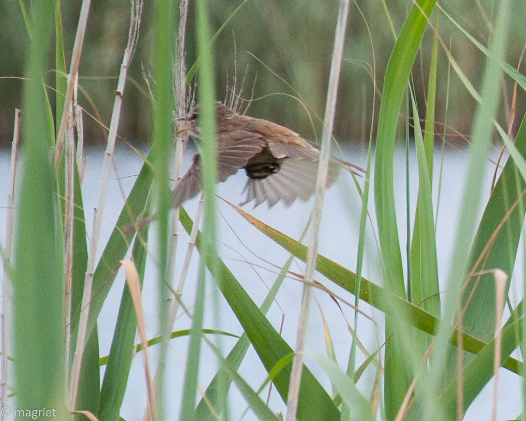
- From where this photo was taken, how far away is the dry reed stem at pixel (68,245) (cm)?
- About 63.7cm from the camera.
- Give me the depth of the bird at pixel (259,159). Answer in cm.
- It's about 84.5cm away.
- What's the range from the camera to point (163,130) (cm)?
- Looks like 46.5cm.
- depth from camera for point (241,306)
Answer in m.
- Close to 0.580m.
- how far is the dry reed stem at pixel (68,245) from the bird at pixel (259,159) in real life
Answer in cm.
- Approximately 25.5cm.
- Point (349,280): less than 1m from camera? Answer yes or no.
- Yes.
